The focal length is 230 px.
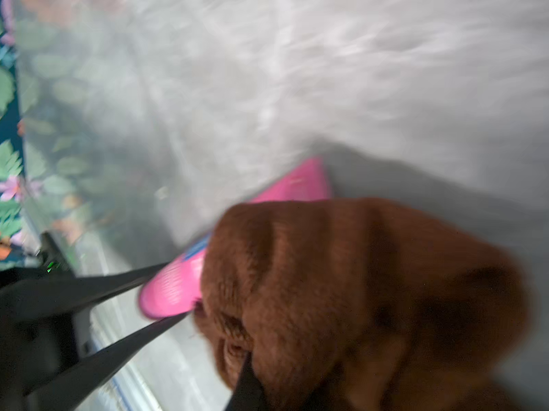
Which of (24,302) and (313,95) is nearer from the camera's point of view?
(313,95)

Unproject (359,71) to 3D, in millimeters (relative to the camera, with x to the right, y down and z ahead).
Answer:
(32, -47, 87)

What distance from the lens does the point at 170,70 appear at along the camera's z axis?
0.150 m

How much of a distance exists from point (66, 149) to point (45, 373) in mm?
275

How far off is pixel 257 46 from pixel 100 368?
18.8 cm

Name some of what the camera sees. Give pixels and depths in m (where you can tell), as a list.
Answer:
- cloth (355, 284)
- tube (178, 284): 0.136 m

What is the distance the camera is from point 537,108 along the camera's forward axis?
0.064 meters

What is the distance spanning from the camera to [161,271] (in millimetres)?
149

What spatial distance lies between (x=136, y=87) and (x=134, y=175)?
0.067 metres

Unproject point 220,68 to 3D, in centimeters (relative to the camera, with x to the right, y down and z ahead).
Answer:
(-3.0, -7.1, 12.5)

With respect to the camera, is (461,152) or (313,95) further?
(313,95)

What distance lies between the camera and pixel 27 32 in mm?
337

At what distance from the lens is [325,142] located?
3.84 inches

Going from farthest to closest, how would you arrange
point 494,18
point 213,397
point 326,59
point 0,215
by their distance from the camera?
point 0,215
point 213,397
point 326,59
point 494,18

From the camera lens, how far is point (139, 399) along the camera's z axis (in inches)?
9.80

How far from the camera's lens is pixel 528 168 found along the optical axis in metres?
0.067

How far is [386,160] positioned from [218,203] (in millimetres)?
93

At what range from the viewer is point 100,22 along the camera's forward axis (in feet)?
0.647
